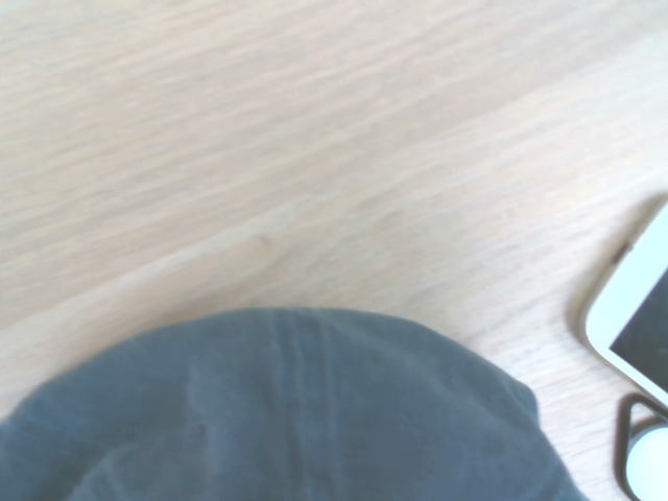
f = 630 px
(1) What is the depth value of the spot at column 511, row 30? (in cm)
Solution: approximately 22.7 cm
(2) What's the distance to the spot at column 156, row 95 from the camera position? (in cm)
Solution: approximately 22.3 cm
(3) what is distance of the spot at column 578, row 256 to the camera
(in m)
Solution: approximately 0.229 m
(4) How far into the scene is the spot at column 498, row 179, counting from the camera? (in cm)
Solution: approximately 22.7 cm
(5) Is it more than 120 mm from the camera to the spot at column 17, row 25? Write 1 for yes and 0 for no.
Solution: 1
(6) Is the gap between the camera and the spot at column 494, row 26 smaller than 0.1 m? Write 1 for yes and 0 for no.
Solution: 0
